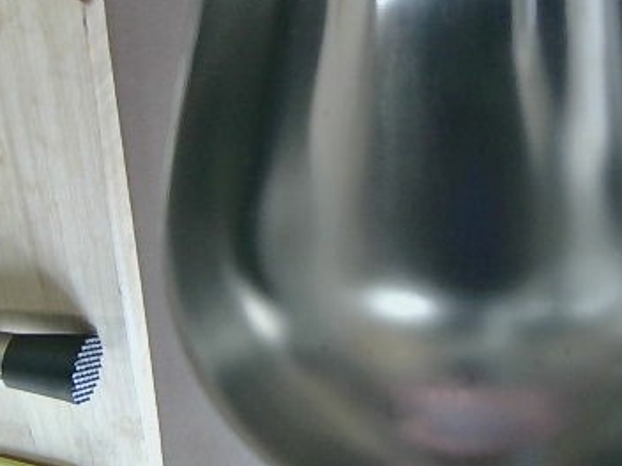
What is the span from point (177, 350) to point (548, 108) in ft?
1.035

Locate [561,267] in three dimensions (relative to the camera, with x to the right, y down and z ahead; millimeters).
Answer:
(41, 6, 132)

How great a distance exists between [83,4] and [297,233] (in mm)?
181

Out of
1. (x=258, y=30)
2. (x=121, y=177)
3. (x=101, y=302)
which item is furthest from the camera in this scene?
(x=101, y=302)

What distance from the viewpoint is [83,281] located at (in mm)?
377

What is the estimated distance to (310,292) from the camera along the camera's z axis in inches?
5.37

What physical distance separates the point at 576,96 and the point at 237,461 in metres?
0.386

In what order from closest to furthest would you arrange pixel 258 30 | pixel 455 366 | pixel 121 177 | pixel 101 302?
1. pixel 455 366
2. pixel 258 30
3. pixel 121 177
4. pixel 101 302

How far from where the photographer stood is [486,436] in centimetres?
12.4

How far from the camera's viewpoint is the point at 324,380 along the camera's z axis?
0.133 metres

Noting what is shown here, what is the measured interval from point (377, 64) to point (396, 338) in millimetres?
49

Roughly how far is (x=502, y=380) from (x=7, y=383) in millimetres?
311

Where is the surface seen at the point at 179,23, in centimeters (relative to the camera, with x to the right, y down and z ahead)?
(-4.7, -7.6, 30.2)

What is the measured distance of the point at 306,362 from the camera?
0.134m

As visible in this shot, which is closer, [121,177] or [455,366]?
[455,366]

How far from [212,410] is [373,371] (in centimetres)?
33.8

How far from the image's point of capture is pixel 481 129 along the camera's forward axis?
0.138 meters

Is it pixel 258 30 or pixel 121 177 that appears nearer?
pixel 258 30

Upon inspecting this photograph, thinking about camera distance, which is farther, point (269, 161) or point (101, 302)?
point (101, 302)

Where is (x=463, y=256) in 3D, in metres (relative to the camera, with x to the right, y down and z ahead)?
(0.025, 0.004, 0.133)

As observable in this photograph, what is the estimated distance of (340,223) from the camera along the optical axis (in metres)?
0.138

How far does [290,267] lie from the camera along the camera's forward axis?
13.8cm

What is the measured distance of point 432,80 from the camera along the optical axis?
14.2 centimetres
